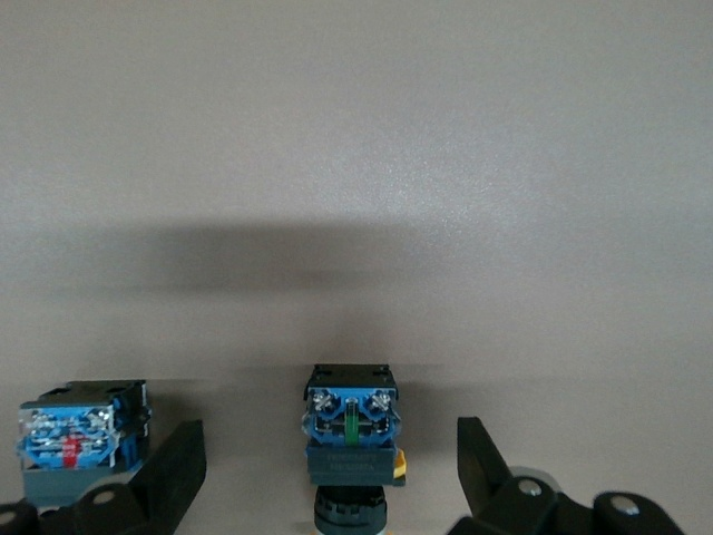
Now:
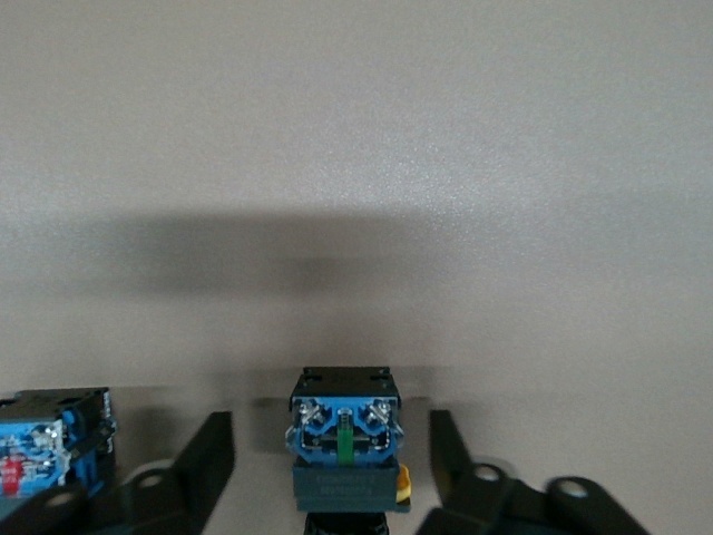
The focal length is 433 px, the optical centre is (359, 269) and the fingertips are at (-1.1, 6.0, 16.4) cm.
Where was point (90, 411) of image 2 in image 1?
[133, 399]
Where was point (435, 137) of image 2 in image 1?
[431, 152]
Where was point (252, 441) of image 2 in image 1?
[271, 425]
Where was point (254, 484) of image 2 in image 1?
[274, 460]
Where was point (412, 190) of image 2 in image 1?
[409, 203]
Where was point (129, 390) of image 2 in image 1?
[164, 382]
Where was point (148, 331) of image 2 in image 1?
[181, 331]
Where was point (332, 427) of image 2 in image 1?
[341, 413]
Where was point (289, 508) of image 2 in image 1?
[303, 482]
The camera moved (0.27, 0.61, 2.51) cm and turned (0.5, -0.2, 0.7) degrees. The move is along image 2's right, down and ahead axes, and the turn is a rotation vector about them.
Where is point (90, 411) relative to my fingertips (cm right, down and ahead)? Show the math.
Same point in image 1: (133, 399)
Lens distortion: small
Corrected for the turn = (133, 399) rotated by (-0.5, 0.2, -0.7) degrees = (136, 406)
Parallax in x = 136 - 90 = 46 px
Pixels from centre = 136 - 359 = -223 px
Depth = (focal length × move right - pixels from centre × move ahead) / parallax = (433 × 0.27 - (-223) × 2.51) / 46 = (116.91 - (-559.73)) / 46 = 676.64 / 46 = 14.7 cm
Right of the camera = (x - centre x) × depth / focal length = (90 - 359) × 14.7 / 433 = -9.1 cm
Down from the camera = (y - centre y) × depth / focal length = (411 - 269) × 14.7 / 433 = 4.8 cm
From the fingertips = (right, down, depth) - fingertips = (-9.1, 4.8, 14.7) - (-1.1, 6.0, 16.4) = (-8.0, -1.2, -1.7) cm
Would the fingertips close on that exact spot? no
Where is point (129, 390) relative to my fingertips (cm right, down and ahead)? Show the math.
Same point in image 1: (164, 382)
Lens distortion: small
Corrected for the turn = (164, 382) rotated by (-0.5, 0.2, -0.7) degrees = (167, 388)
Parallax in x = 167 - 129 = 38 px
Pixels from centre = 167 - 359 = -192 px
Depth = (focal length × move right - pixels from centre × move ahead) / parallax = (433 × 0.27 - (-192) × 2.51) / 38 = (116.91 - (-481.92)) / 38 = 598.83 / 38 = 15.8 cm
Right of the camera = (x - centre x) × depth / focal length = (129 - 359) × 15.8 / 433 = -8.4 cm
Down from the camera = (y - centre y) × depth / focal length = (390 - 269) × 15.8 / 433 = 4.4 cm
From the fingertips = (right, down, depth) - fingertips = (-8.4, 4.4, 15.8) - (-1.1, 6.0, 16.4) = (-7.3, -1.6, -0.6) cm
Would the fingertips close on that exact spot? no
